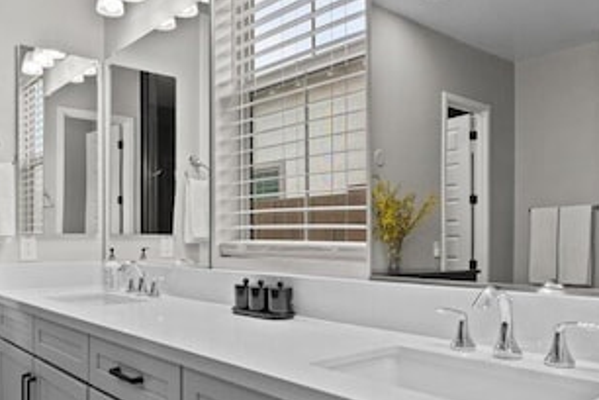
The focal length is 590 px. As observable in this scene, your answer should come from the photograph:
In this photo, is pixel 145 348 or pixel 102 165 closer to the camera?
pixel 145 348

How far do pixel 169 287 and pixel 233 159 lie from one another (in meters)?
0.61

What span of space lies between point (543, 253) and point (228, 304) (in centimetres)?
112

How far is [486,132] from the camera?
4.63ft

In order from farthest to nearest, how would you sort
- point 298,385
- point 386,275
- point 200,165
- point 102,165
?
point 102,165 > point 200,165 > point 386,275 > point 298,385

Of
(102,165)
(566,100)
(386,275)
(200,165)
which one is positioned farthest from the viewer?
(102,165)

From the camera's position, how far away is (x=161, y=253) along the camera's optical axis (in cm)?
250

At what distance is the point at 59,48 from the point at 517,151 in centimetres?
231

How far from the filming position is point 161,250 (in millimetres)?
2500

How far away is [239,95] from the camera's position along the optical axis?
87.5 inches

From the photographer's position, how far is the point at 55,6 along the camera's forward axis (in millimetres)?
2846

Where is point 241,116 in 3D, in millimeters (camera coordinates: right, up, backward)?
(-222, 302, -2217)

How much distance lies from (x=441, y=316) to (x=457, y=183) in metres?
0.32

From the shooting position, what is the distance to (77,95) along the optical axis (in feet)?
9.25

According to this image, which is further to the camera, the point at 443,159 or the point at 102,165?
the point at 102,165

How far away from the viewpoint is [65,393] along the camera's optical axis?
5.80 feet

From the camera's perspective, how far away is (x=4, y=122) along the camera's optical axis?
8.53 ft

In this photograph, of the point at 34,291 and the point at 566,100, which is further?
the point at 34,291

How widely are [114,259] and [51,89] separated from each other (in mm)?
855

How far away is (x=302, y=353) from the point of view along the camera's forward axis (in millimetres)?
1210

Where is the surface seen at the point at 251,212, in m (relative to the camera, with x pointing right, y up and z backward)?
(-0.18, -0.05, -2.15)

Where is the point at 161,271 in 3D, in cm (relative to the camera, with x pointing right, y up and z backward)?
(-59, -31, -246)

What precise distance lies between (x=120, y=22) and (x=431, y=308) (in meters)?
2.20
